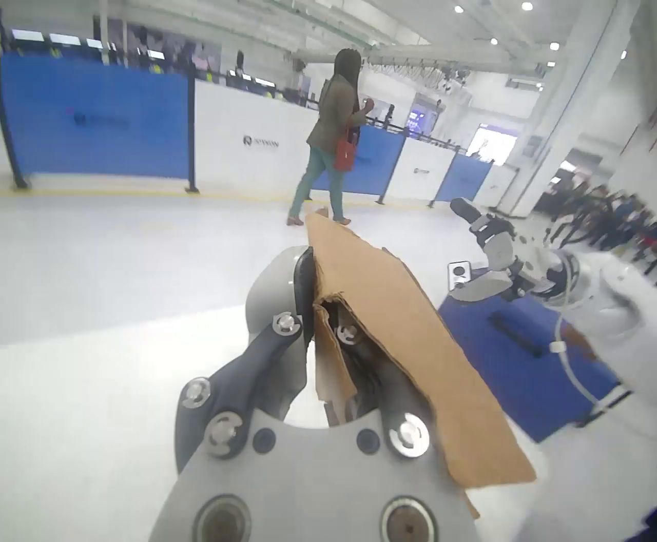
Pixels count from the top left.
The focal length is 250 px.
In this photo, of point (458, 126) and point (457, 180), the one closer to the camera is point (457, 180).
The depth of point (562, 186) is 5.2 meters.
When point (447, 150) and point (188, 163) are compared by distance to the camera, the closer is point (188, 163).
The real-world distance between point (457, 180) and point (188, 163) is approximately 4.5 meters.
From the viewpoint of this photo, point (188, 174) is 2.7 meters away.
